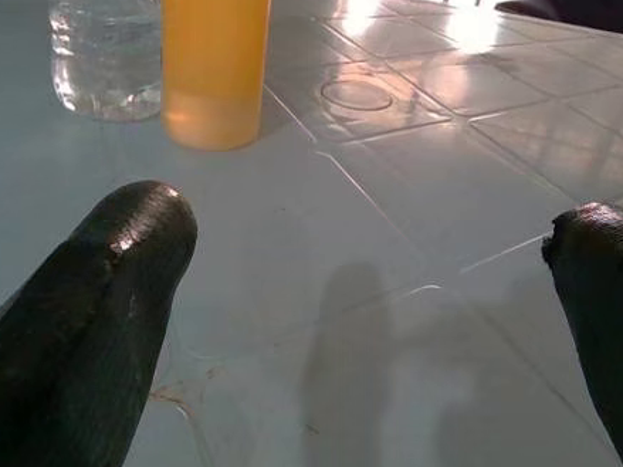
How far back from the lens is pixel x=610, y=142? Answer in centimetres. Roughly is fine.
33
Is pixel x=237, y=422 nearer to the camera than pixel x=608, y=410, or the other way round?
pixel x=608, y=410
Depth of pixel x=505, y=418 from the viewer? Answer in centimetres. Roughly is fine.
15
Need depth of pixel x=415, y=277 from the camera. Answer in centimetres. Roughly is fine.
20
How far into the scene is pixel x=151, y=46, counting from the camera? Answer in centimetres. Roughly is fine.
26
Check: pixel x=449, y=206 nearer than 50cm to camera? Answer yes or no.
Yes.
